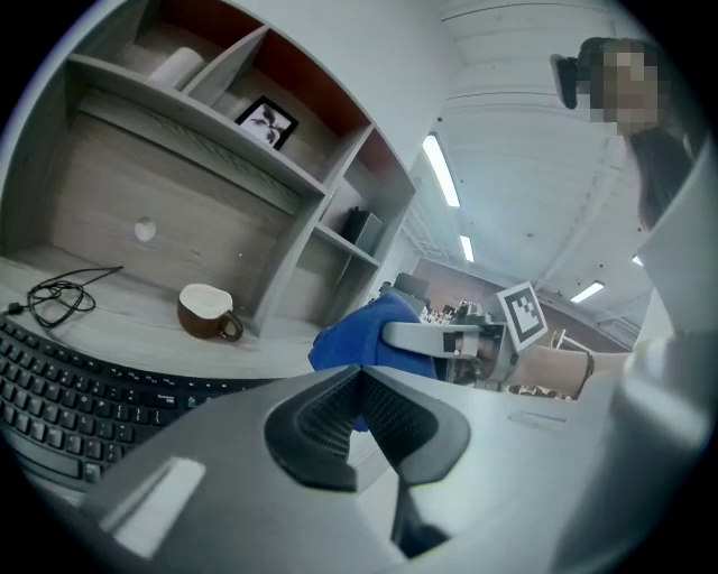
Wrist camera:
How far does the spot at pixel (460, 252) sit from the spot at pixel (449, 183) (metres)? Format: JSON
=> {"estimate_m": 3.20}
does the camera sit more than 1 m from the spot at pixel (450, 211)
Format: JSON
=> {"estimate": true}
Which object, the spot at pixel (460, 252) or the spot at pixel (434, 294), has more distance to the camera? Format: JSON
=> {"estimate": "spot at pixel (434, 294)"}
